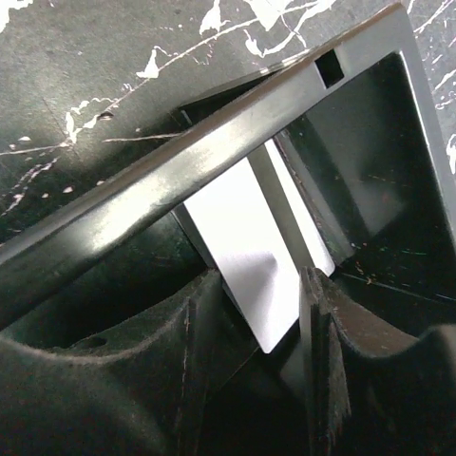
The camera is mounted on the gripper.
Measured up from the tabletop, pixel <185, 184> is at 8cm.
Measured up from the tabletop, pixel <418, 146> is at 7cm.
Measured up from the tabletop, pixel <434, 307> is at 6cm.
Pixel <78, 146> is 0cm above the tabletop.
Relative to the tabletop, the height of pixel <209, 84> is 0cm.
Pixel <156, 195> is 8cm above the tabletop.
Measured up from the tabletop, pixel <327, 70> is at 8cm.
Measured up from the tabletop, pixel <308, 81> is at 8cm.
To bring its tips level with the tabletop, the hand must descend 2cm.
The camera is 14cm above the tabletop.
